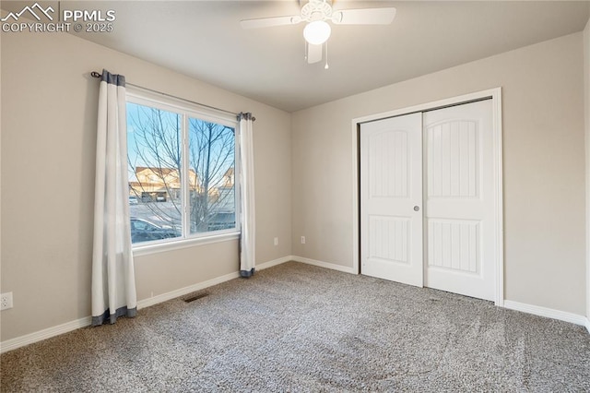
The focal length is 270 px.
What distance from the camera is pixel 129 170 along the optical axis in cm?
269

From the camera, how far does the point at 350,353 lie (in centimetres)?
188

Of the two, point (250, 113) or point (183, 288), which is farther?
point (250, 113)

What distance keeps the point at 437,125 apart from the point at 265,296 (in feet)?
8.86

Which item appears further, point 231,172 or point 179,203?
point 231,172

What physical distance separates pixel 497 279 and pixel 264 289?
94.5 inches

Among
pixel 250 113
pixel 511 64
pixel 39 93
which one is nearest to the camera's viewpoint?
pixel 39 93

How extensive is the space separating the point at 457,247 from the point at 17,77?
164 inches

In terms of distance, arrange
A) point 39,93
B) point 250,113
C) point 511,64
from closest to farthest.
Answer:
point 39,93, point 511,64, point 250,113

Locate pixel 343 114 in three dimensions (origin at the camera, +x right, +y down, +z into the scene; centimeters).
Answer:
(67, -114, 376)

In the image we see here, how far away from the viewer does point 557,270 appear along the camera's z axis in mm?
2355

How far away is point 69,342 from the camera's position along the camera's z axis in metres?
2.03

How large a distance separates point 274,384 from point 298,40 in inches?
101

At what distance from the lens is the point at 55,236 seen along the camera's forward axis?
7.01 ft

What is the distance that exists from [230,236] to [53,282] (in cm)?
174

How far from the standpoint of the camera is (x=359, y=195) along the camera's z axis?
3.69 m

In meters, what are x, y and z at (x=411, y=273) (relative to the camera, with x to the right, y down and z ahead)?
(1.41, 0.93, 3.25)

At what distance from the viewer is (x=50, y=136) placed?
6.92ft

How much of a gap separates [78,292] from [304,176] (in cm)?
301

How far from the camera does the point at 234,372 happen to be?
5.59ft

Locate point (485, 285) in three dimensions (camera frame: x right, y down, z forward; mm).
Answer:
(1952, 912, 2766)

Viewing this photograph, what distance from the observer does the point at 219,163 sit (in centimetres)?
349

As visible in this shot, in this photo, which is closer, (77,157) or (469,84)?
(77,157)
